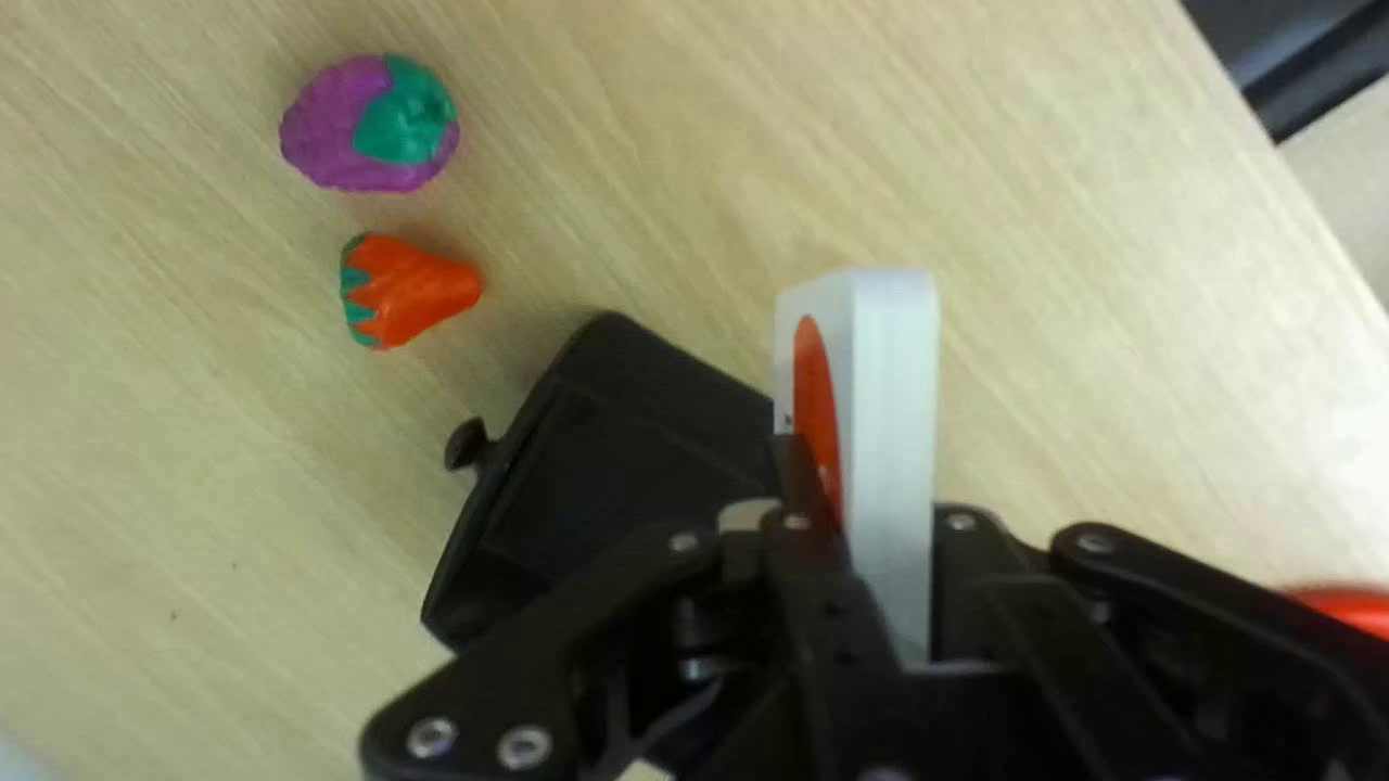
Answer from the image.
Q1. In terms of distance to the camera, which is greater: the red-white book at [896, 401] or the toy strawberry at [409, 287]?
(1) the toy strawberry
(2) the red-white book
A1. (1) the toy strawberry

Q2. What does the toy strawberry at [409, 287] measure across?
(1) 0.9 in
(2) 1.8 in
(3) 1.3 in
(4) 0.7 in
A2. (2) 1.8 in

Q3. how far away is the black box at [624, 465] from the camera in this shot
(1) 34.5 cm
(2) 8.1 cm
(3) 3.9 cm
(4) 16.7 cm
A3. (1) 34.5 cm

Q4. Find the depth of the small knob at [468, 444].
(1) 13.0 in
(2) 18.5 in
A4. (1) 13.0 in

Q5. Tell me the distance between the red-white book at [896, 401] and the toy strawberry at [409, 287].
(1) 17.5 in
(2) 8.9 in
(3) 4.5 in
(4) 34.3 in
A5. (2) 8.9 in

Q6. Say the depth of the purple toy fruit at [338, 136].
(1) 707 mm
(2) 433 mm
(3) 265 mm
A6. (3) 265 mm

